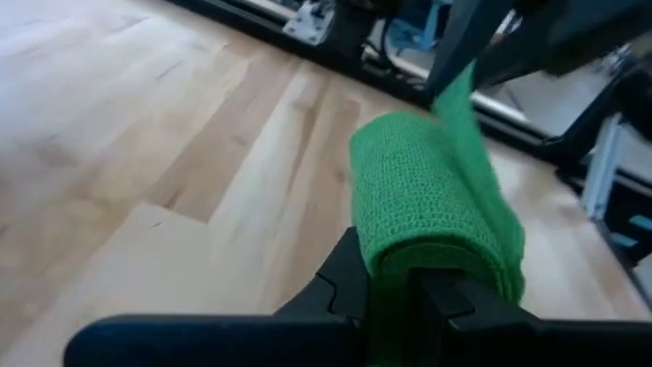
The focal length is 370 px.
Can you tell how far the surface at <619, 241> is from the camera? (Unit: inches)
22.8

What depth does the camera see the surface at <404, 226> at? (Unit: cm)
7.9

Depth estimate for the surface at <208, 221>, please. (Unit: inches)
9.7

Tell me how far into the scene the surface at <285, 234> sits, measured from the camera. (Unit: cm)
26.1

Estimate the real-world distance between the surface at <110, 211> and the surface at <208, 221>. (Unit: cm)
5.7

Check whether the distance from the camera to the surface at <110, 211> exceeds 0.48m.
no

